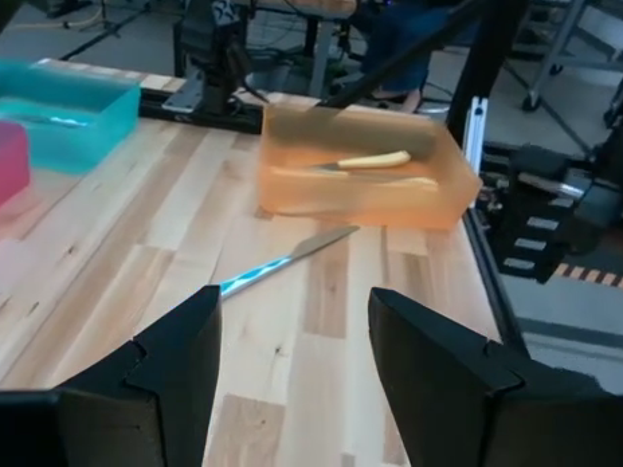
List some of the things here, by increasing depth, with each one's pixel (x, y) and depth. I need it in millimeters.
blue handled knife: [232, 286]; 412 mm
orange plastic bin: [434, 191]; 487 mm
knife with beige handle: [392, 160]; 623 mm

